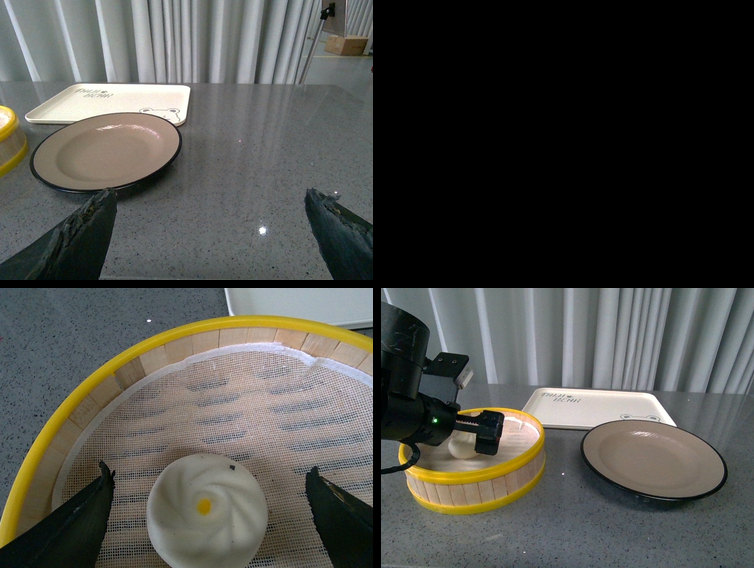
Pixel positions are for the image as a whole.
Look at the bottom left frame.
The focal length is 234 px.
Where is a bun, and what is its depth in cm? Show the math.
Pixel: (207, 512)
Edge pixels: (147, 510), (266, 510)
Size in the image = 266 - 147 = 119 px
True size ~ 5.3 cm
Depth = focal length * true size / size in the image = 234 * 5.3 / 119 = 10.4 cm
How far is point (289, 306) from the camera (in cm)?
22.7
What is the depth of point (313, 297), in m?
0.232
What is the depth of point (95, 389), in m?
0.131
